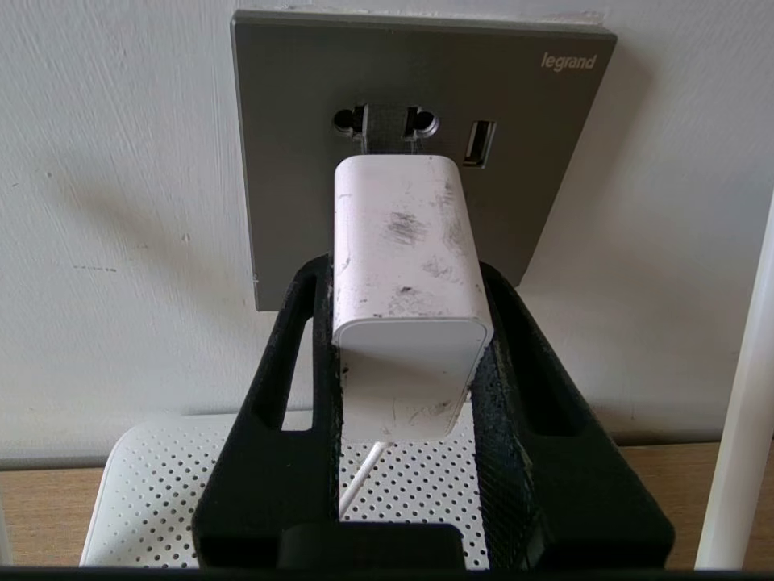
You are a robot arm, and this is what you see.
The distance from the camera to the white adapter at [412, 323] is 9.6 cm.
In camera coordinates, the dark grey wall socket at [501, 77] has a depth of 12.3 cm.
The real width of the white adapter at [412, 323] is roughly 2.9 cm.
The length of the white adapter at [412, 323] is about 6.7 cm.
